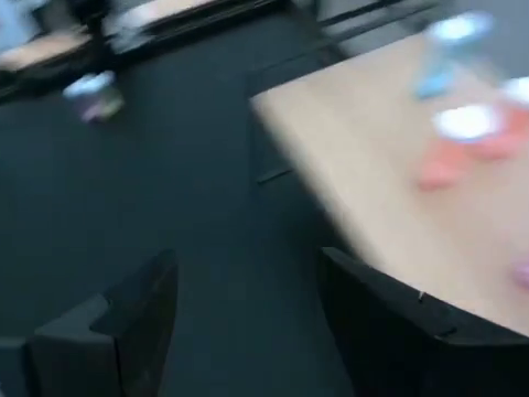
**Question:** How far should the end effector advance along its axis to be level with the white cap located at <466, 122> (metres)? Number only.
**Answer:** 0.131

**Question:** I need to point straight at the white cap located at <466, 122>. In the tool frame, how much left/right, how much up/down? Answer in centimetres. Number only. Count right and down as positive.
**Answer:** 15.0, -2.3

